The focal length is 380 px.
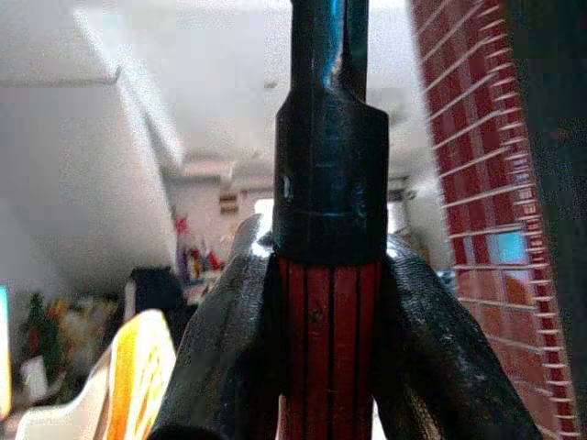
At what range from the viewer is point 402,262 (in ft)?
0.218

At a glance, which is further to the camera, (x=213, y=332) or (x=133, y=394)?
(x=133, y=394)

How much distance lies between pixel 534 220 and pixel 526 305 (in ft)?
0.332

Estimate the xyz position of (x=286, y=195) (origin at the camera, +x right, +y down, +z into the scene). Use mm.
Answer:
(-2, -4, 65)

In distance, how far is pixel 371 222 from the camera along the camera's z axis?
64 millimetres

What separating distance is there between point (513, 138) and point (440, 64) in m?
0.203

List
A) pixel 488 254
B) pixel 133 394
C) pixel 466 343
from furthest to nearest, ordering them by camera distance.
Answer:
pixel 133 394 > pixel 488 254 > pixel 466 343

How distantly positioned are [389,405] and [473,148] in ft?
1.751

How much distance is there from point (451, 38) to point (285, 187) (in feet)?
1.996

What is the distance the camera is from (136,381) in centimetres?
103.0

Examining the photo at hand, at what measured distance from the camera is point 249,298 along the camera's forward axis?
0.059 m

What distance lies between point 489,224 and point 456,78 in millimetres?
227

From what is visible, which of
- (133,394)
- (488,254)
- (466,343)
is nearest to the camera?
(466,343)

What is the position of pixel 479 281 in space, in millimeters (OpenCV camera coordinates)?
(255, 88, 520)

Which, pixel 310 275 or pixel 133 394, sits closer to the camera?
pixel 310 275

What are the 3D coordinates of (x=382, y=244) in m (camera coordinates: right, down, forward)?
(0.016, 0.005, 0.067)

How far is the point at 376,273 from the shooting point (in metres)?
0.066

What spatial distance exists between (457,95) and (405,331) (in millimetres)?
582

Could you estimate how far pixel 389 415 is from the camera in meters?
0.062

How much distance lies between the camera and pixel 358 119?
61 mm

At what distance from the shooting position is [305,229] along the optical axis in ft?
0.209

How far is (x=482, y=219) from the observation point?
0.511m

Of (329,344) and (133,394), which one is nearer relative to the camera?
(329,344)
